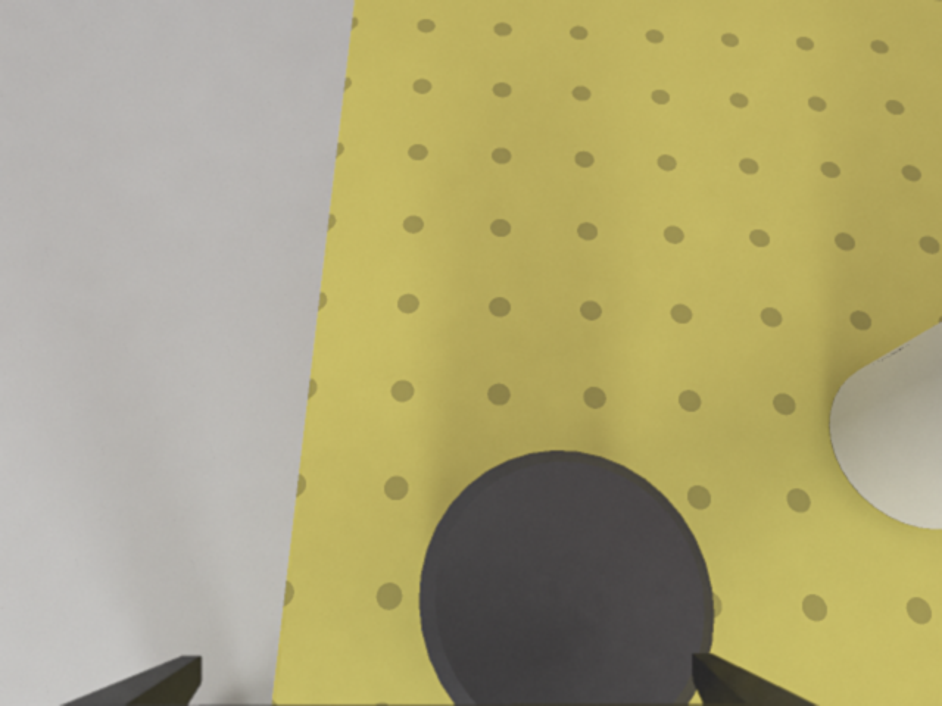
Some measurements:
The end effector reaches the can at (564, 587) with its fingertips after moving 1.1 inches to the right, 0.2 inches up and 1.3 inches forward.
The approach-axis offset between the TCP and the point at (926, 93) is 9.6 inches.
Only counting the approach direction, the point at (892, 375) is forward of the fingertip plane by 5.0 inches.
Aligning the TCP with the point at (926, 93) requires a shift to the right.
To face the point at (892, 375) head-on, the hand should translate 6.4 inches to the right and 2.1 inches up.
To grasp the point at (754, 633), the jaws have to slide right.
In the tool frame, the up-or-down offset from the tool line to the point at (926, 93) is 8.0 inches up.
